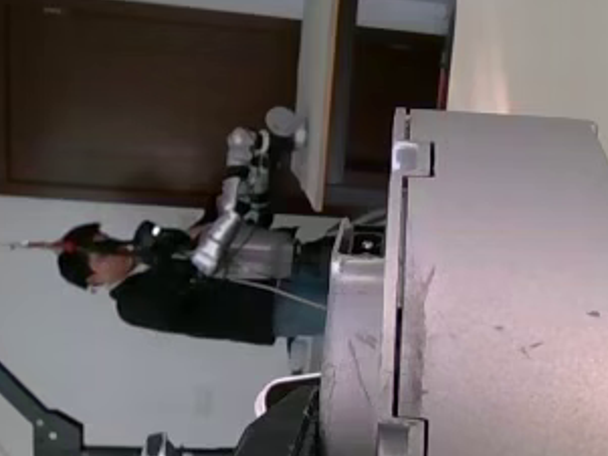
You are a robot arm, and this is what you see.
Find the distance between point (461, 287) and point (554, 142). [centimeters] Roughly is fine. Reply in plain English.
3 centimetres or so.
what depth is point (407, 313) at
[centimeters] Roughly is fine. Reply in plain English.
Looks like 8 centimetres.
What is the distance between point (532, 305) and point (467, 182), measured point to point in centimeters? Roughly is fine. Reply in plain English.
roughly 2 centimetres
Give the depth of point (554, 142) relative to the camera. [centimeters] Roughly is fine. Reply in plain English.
Looks like 10 centimetres.
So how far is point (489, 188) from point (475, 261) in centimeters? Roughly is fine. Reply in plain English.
Close to 1 centimetre.
